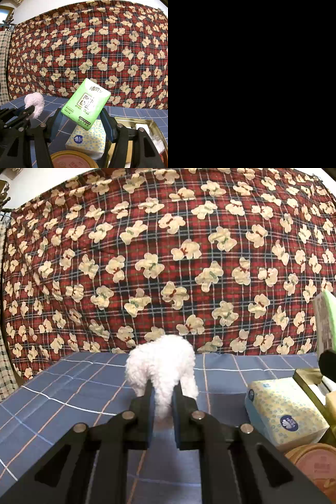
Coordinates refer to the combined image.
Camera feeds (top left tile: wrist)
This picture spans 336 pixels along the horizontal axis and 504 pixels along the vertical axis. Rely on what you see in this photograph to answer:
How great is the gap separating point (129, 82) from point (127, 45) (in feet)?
0.725

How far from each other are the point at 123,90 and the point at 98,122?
298mm

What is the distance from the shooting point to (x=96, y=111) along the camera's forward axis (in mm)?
103

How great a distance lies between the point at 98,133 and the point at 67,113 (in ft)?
0.445

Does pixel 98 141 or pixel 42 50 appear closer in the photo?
pixel 98 141

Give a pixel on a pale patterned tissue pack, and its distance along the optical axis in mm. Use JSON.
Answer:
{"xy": [87, 139], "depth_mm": 158}

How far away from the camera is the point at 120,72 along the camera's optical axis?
0.409 meters

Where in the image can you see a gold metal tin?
(148, 124)

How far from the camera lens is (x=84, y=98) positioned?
11.0cm

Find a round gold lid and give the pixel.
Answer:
(73, 160)

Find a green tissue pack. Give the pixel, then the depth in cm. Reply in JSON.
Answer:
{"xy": [86, 103], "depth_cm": 10.7}

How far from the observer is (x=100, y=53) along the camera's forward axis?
40.2 cm

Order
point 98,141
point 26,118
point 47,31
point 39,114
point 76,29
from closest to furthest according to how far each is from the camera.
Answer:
point 26,118, point 98,141, point 39,114, point 76,29, point 47,31

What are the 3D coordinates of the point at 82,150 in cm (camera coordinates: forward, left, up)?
(13.0, 0.2, -14.8)

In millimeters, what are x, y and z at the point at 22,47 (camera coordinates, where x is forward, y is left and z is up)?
(523, 578, 364)

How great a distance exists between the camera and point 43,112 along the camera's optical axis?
1.101 ft

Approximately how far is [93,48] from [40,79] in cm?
42.6

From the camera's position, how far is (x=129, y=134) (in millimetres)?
61

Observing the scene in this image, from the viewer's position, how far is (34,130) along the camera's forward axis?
58 millimetres

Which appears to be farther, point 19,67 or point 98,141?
point 19,67

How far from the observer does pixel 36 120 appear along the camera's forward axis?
0.261 meters
